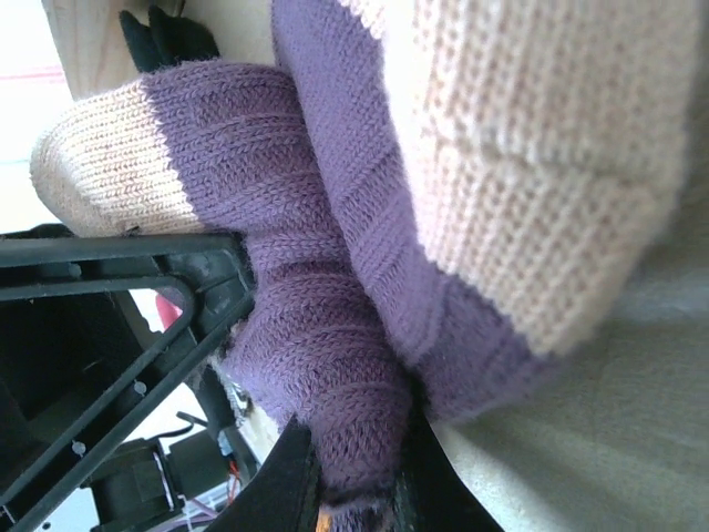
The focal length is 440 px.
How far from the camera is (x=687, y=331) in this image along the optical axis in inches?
1.94

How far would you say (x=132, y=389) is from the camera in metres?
0.095

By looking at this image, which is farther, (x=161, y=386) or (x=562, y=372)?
(x=161, y=386)

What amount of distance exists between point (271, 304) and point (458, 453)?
0.186 ft

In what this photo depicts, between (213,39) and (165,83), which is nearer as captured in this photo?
(165,83)

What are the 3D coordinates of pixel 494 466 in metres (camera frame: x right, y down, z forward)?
(0.029, 0.041, 0.088)

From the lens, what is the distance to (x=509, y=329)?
6.1 centimetres

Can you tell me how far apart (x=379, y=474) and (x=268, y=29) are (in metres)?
0.113

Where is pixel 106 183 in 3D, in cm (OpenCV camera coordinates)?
(-4.8, -1.6, 8.5)

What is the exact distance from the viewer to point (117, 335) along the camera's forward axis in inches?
4.87

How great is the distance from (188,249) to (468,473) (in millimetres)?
77

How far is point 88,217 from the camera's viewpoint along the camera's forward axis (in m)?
0.090

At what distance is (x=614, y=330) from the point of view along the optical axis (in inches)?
2.25

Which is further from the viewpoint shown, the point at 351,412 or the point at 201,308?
the point at 201,308

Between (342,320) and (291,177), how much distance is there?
28 millimetres

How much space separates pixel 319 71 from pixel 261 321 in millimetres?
44

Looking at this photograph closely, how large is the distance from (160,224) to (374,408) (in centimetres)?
5.4

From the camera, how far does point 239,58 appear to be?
14.3 centimetres

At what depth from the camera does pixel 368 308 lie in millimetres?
79

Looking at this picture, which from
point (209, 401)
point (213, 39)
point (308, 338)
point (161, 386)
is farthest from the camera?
point (209, 401)

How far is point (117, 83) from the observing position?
0.253m

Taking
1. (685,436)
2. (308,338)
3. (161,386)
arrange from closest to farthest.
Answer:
(685,436)
(308,338)
(161,386)

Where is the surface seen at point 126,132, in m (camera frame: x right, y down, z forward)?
(-0.042, -0.025, 0.082)
